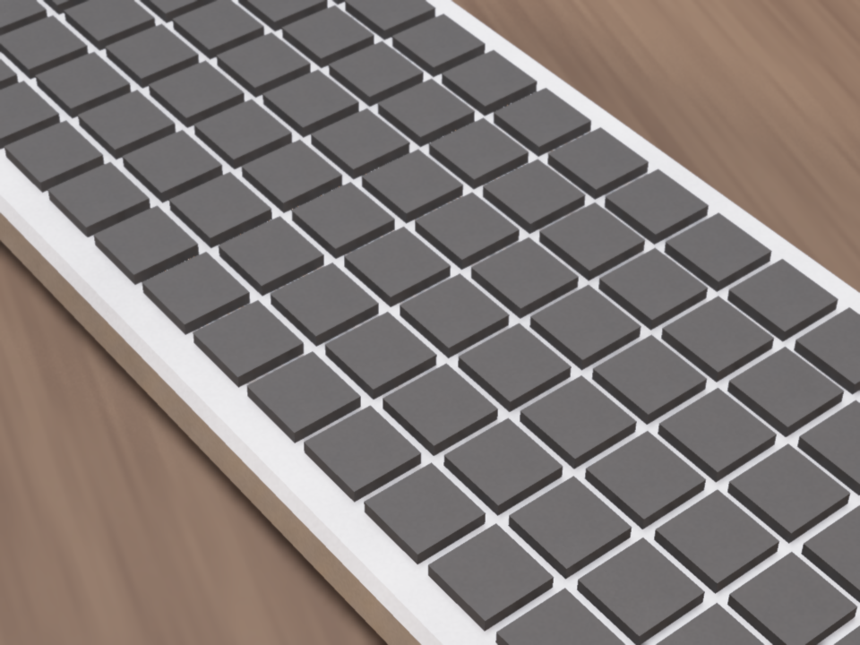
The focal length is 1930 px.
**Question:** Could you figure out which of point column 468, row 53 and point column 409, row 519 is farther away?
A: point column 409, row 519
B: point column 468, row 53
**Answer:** B

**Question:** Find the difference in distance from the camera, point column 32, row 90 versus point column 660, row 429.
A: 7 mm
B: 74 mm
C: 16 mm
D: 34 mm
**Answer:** B

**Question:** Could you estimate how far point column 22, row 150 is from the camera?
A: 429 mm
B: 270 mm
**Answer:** A

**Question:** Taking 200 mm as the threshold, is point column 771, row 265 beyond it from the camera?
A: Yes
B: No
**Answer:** A

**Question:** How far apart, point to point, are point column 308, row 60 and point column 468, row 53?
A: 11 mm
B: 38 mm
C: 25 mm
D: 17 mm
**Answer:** B

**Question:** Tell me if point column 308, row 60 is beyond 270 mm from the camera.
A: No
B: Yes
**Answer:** B

